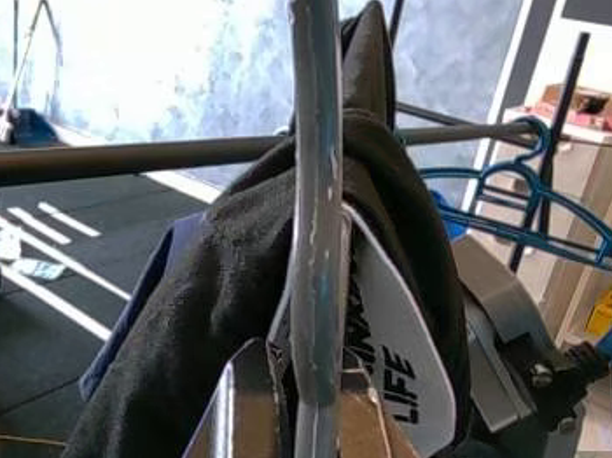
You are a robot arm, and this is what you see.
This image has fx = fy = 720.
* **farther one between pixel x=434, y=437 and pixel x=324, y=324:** pixel x=434, y=437
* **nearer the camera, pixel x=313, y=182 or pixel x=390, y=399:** pixel x=313, y=182
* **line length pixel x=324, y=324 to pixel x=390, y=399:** 2.5 inches
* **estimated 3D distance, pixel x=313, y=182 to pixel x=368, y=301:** 2.2 inches
